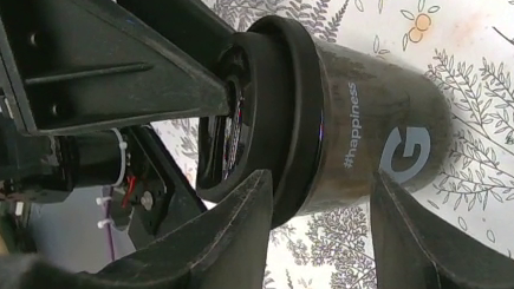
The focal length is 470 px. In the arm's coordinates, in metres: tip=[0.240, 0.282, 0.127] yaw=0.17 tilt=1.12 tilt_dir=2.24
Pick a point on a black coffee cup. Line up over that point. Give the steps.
Black coffee cup: pixel (325, 113)
Going straight down, the gripper lands at: (483, 166)
Error right in the picture ~ -0.009 m
Error up in the picture ~ 0.023 m
Picture right, in the arm's axes = (cos(yaw), sin(yaw)) = (cos(0.17), sin(0.17)) = (0.986, 0.169)
Picture up, in the arm's axes = (-sin(yaw), cos(yaw)) = (-0.169, 0.986)
Move = error right * picture right + error up * picture up = -0.009 * (0.986, 0.169) + 0.023 * (-0.169, 0.986) = (-0.013, 0.021) m
Target = tip + move = (0.240, 0.282) + (-0.013, 0.021) = (0.227, 0.303) m
Distance to move = sqrt((-0.013)**2 + 0.021**2) = 0.025 m
Lined up already (within 0.02 m)? 0.025 >= 0.02, so no
